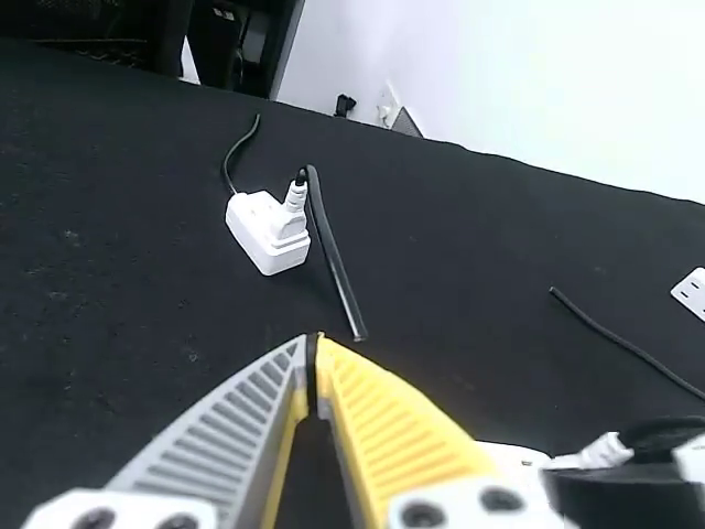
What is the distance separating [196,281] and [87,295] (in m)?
0.05

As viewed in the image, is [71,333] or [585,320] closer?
[71,333]

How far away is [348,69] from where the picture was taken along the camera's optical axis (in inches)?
54.00

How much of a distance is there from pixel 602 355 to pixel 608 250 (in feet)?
0.44

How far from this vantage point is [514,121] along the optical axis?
36.92 inches

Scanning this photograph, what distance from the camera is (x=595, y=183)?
52.1 centimetres

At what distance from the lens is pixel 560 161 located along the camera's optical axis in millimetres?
854

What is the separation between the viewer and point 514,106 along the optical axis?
0.94 m

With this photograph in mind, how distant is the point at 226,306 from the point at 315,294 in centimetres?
5.1

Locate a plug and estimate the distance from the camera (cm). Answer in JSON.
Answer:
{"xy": [294, 195], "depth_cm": 24.4}

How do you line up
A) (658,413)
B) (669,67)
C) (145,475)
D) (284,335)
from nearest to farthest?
(145,475) → (284,335) → (658,413) → (669,67)

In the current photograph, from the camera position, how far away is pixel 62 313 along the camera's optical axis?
215mm

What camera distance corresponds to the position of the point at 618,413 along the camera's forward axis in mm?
299

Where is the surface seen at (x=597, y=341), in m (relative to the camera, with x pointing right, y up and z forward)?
(0.174, -0.055, 0.338)

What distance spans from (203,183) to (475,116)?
2.758 ft

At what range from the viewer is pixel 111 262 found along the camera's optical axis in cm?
24.2

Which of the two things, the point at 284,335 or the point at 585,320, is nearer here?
the point at 284,335

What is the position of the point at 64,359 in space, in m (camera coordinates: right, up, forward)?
(-0.111, -0.040, 0.201)
